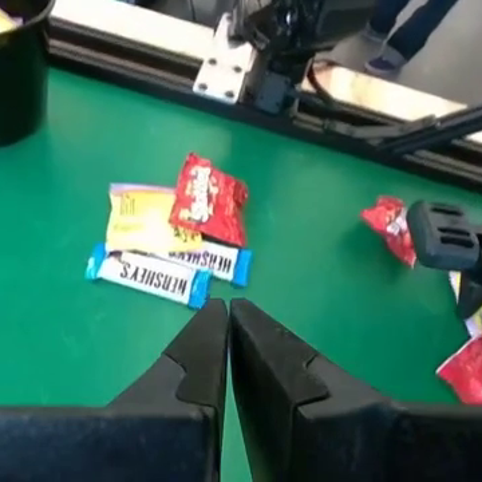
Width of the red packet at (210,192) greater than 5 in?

Nope

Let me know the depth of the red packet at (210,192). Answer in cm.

Around 38.7 cm

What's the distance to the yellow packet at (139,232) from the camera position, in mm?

Around 355 mm

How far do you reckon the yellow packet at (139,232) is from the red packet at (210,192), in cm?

Around 7.7 cm

